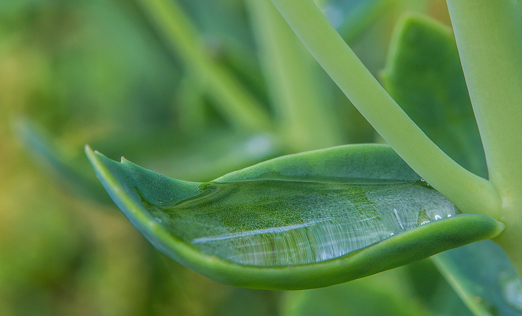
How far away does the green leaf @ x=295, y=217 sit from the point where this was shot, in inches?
Its depth is about 3.4 in.
